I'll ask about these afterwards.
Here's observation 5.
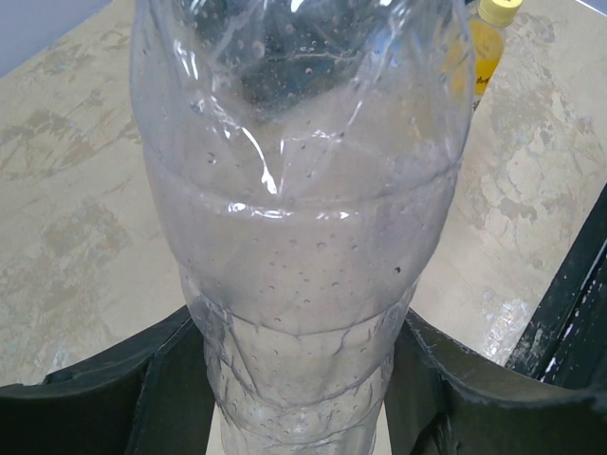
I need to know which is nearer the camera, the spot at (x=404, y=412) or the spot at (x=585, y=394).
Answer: spot at (x=585, y=394)
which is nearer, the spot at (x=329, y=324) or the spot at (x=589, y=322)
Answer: spot at (x=329, y=324)
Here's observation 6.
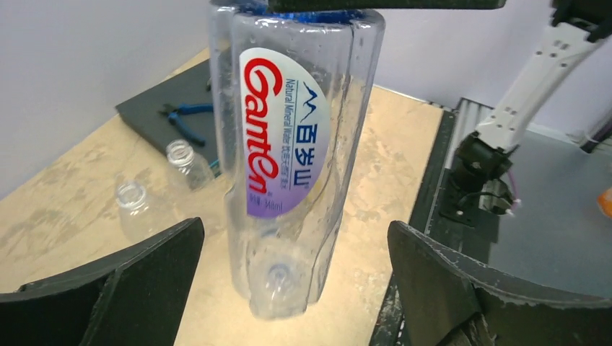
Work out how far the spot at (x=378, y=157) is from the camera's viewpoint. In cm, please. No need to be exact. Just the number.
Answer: 70
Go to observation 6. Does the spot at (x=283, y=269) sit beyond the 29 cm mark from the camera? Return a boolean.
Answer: false
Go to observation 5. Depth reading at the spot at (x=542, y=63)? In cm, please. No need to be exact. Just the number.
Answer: 58
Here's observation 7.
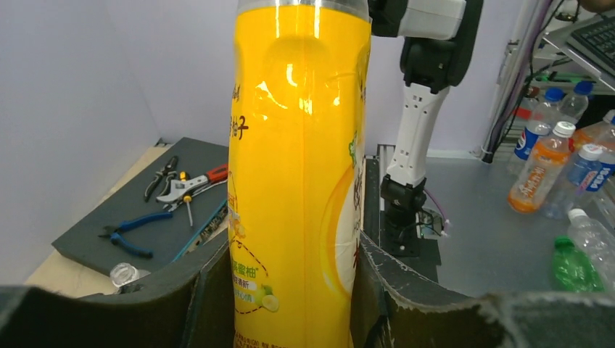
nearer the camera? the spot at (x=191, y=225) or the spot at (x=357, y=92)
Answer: spot at (x=357, y=92)
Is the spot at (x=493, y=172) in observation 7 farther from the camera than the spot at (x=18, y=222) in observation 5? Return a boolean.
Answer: true
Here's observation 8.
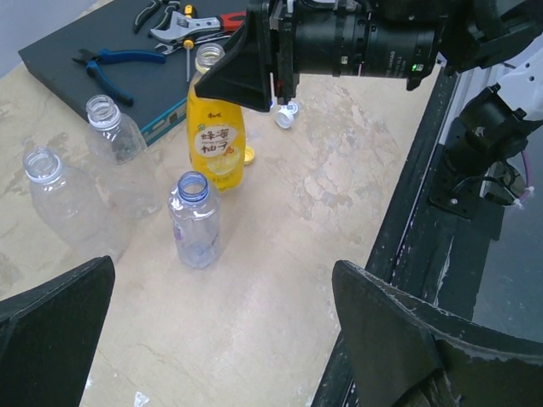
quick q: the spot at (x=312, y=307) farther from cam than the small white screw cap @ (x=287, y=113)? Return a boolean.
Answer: false
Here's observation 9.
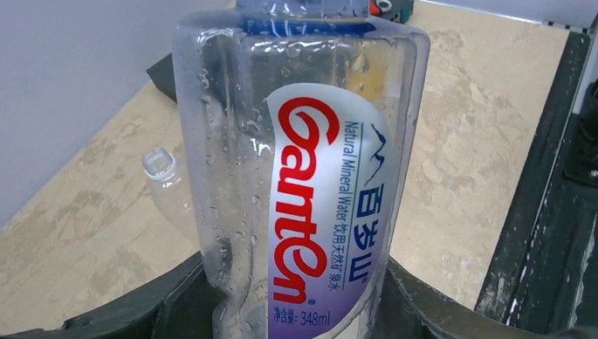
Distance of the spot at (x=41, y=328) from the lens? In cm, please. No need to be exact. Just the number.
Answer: 52
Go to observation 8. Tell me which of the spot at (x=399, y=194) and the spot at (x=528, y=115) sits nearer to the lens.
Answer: spot at (x=528, y=115)
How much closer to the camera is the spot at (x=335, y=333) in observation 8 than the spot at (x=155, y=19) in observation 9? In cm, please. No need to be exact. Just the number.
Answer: 28
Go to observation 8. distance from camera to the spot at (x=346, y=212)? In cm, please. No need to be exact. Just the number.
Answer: 57
